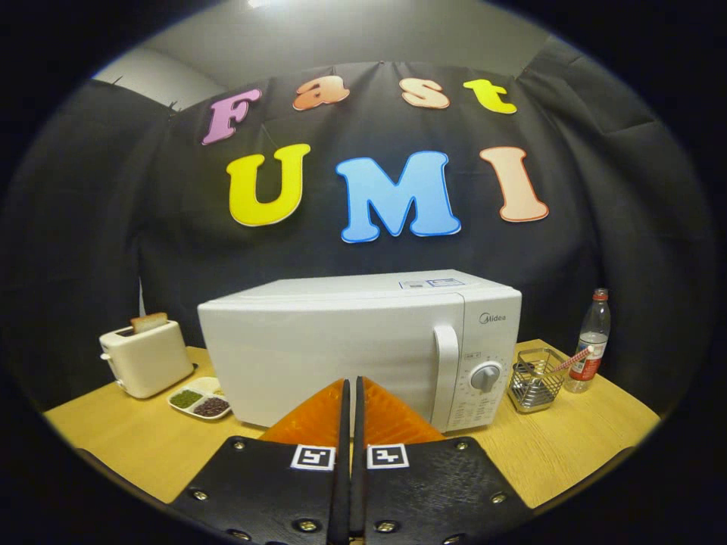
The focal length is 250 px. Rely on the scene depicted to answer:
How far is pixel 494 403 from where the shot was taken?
24.4 cm

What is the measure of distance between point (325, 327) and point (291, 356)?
0.058 meters

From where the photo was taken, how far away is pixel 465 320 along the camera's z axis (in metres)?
0.233

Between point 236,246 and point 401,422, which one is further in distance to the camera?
point 236,246

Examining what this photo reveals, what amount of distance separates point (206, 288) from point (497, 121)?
1.218 m

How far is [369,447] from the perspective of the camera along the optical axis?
0.217ft

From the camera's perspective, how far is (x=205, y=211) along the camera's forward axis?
0.709 metres

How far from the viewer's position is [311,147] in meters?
0.710

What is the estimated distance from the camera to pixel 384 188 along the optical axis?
0.679 meters

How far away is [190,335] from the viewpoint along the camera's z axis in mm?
697

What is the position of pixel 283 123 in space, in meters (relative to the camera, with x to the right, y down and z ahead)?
(-0.288, -0.639, 0.723)

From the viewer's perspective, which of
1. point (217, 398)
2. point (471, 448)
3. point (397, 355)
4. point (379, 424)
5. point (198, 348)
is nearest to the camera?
point (471, 448)

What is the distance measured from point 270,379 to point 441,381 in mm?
199

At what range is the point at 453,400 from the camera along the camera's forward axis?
0.804 ft

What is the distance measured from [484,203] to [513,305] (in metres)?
0.518

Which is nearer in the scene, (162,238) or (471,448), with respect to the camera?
(471,448)

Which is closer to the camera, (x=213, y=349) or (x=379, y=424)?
(x=379, y=424)

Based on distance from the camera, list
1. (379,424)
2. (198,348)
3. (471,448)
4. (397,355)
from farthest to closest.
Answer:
1. (198,348)
2. (397,355)
3. (379,424)
4. (471,448)

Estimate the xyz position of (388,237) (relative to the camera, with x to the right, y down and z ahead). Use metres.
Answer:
(0.068, -0.112, 0.675)

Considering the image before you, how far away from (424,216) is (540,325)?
1.634 ft

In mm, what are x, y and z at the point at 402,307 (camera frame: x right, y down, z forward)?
(38, 39, 239)

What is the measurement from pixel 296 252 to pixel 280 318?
0.480 m

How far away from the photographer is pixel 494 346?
232 millimetres
